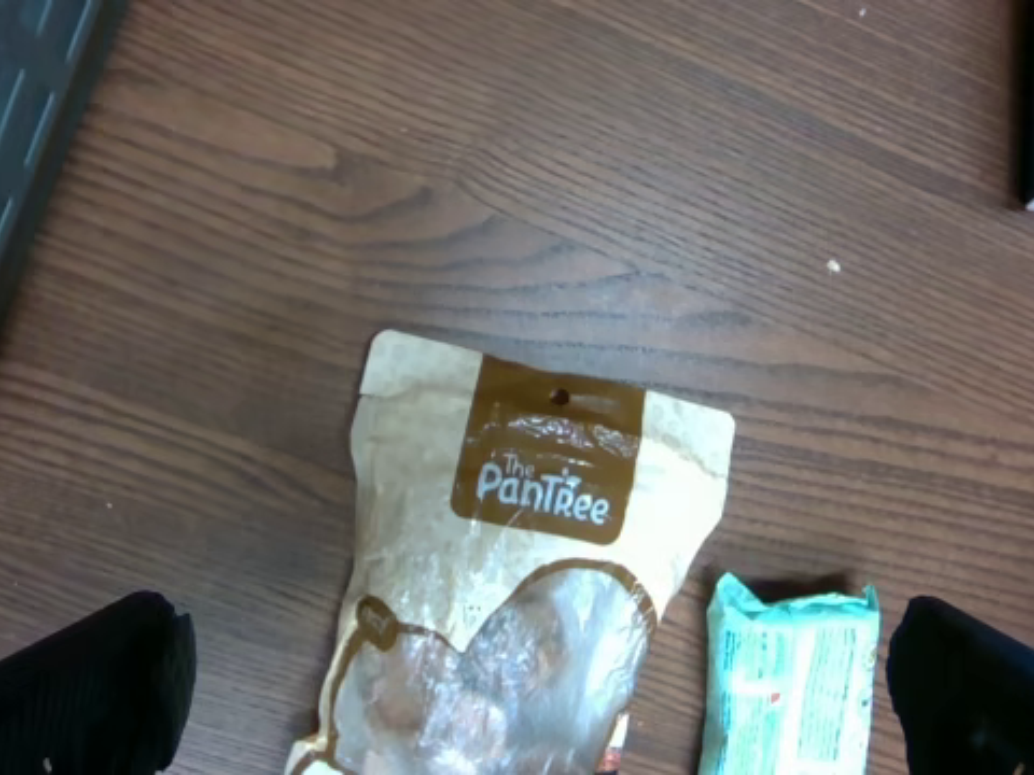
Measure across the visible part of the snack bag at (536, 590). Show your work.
Actual size: about 12.7 cm
Endpoints: (356, 555), (660, 614)
Size in pixels = sqrt((660 - 356)^2 + (614 - 555)^2) = 310 px
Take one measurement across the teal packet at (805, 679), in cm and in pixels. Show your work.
Actual size: about 6.9 cm
Endpoints: (708, 674), (872, 683)
Size in pixels = sqrt((872 - 708)^2 + (683 - 674)^2) = 164 px
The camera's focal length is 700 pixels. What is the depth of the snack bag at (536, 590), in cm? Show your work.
Distance = focal length * actual size / size in pixels = 700 * 12.7 / 310 = 28.7 cm
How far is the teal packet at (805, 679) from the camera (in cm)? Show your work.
Distance = focal length * actual size / size in pixels = 700 * 6.9 / 164 = 29.5 cm
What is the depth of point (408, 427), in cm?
26.9
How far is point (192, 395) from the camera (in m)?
0.280
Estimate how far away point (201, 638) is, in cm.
28.7
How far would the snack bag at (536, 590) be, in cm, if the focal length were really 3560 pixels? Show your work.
Distance = focal length * actual size / size in pixels = 3560 * 12.7 / 310 = 145.8 cm
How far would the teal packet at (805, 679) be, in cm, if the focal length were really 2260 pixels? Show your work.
Distance = focal length * actual size / size in pixels = 2260 * 6.9 / 164 = 95.1 cm
